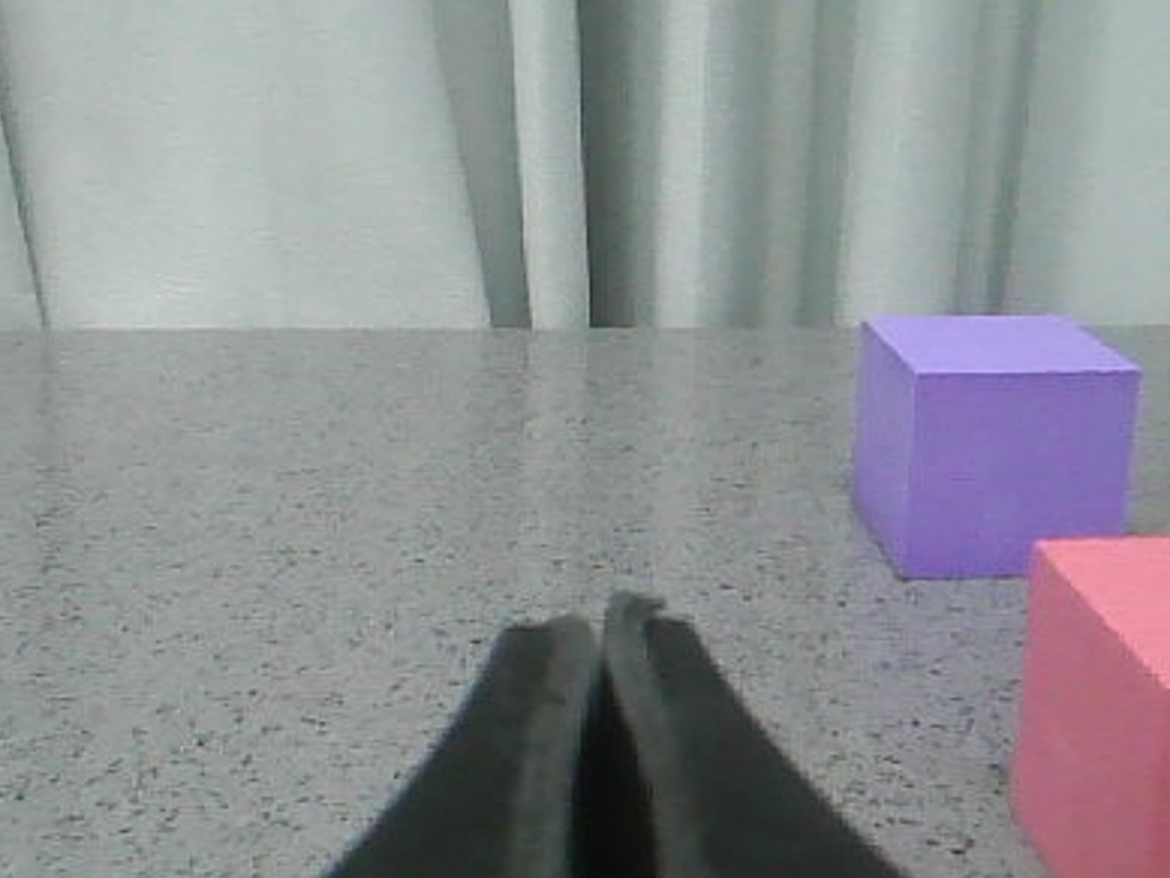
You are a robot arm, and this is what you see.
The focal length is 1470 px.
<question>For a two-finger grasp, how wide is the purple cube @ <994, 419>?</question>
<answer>~8.0 cm</answer>
